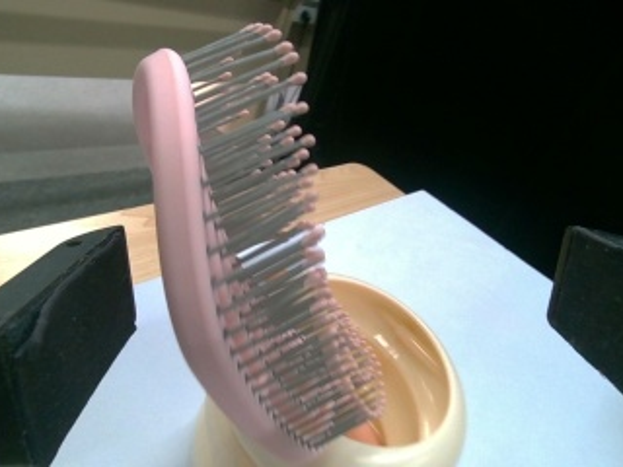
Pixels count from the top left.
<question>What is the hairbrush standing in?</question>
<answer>The hairbrush is standing in a rounded cream-coloured container.</answer>
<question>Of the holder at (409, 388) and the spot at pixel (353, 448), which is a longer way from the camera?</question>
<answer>the holder at (409, 388)</answer>
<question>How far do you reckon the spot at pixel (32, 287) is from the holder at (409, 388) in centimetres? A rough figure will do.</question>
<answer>about 16 centimeters</answer>
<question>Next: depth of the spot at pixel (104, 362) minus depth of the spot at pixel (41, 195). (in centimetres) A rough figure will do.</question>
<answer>about -122 centimeters</answer>
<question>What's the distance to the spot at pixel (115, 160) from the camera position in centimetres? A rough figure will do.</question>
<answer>about 157 centimeters</answer>
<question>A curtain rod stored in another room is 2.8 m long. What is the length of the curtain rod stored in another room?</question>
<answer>2.8 m</answer>
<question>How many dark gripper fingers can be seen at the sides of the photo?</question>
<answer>There are two dark gripper fingers.</answer>
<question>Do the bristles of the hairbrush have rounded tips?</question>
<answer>Yes, the bristles have small rounded tips.</answer>
